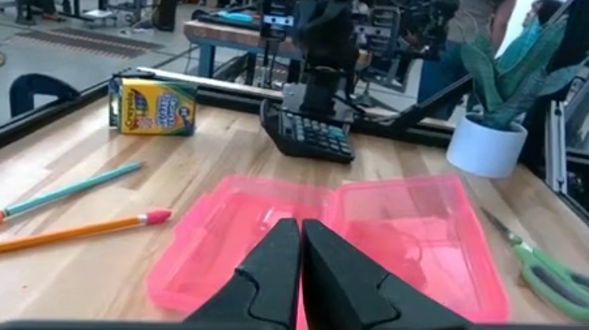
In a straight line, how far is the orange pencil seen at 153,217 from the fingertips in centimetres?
30.8cm, roughly.
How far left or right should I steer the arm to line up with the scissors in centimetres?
Should be 26.8cm right.
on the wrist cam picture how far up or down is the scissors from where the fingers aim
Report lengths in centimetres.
I'd say 18.3cm down.
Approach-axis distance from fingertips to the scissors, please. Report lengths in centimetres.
Approximately 22.2cm.
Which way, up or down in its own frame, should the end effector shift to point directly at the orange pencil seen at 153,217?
The gripper should go down.
